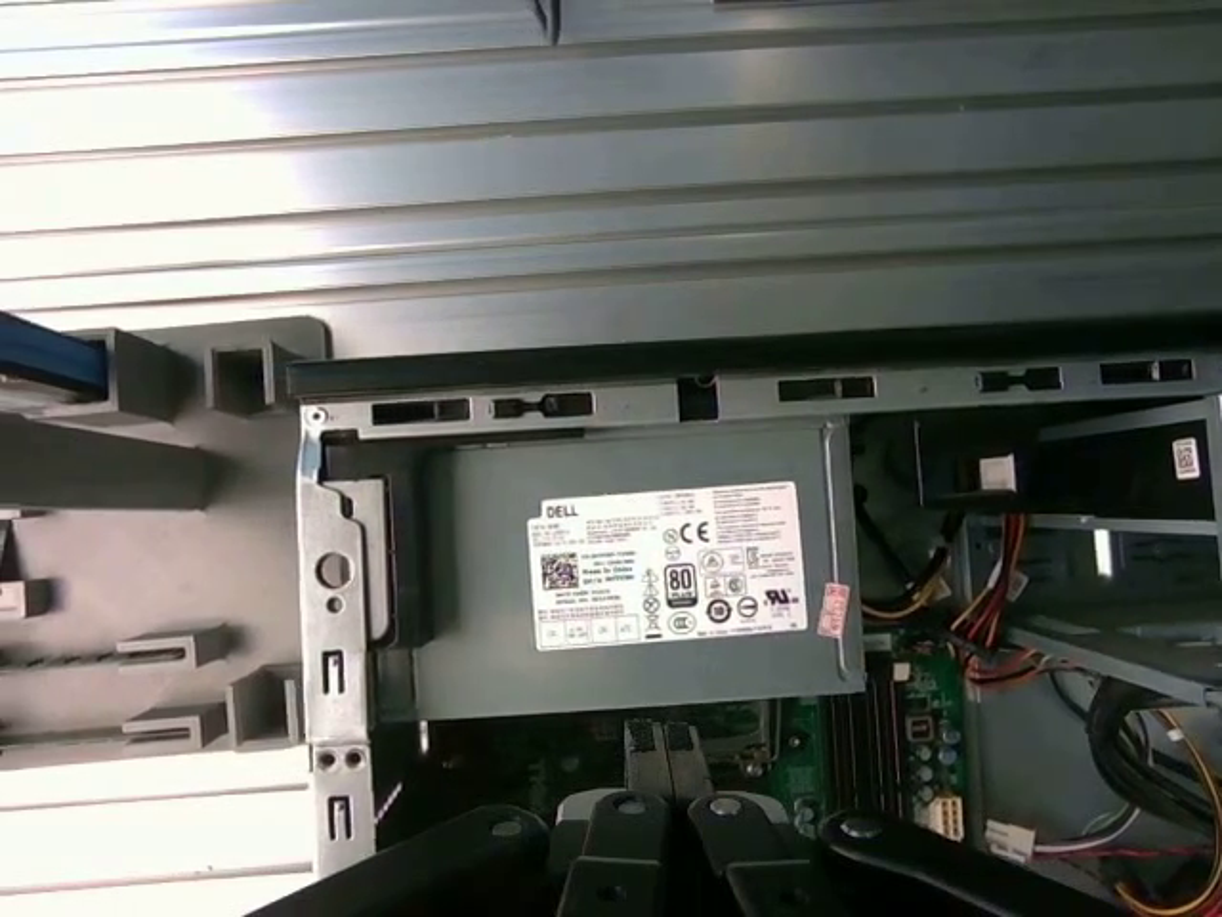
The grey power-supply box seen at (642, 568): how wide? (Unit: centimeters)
7.7 cm
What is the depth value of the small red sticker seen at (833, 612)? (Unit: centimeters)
21.5 cm
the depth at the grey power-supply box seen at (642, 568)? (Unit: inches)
8.5 in
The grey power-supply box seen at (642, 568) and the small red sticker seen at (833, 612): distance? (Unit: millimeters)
56 mm
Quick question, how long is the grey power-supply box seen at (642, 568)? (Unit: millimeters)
120 mm
